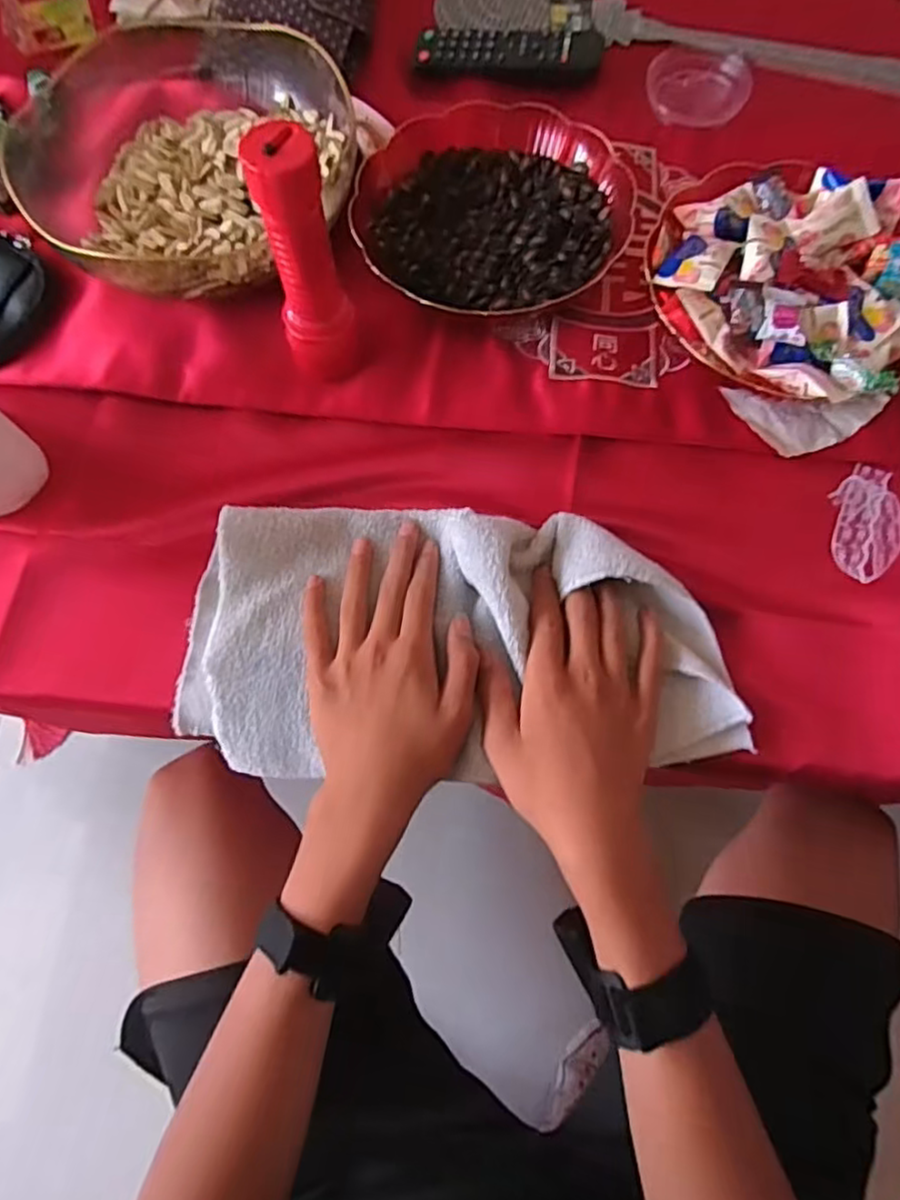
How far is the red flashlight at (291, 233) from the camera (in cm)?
40.9
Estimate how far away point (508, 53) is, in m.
0.54
